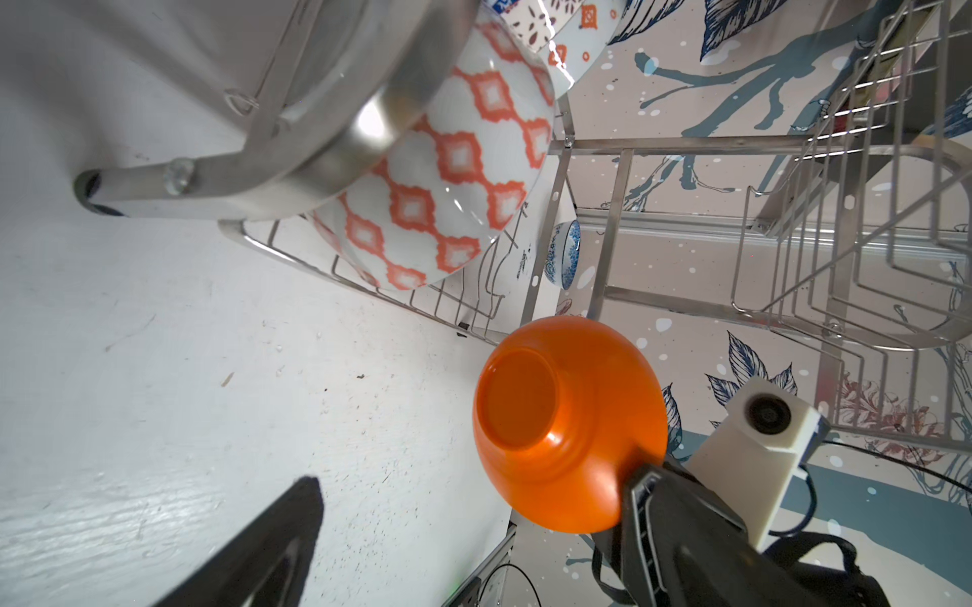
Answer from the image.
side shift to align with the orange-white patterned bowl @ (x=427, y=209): left by 1.7 cm
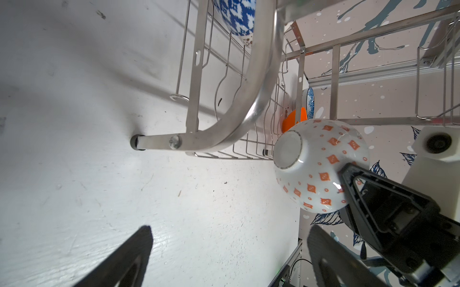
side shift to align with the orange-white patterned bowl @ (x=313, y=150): right by 9.4 cm
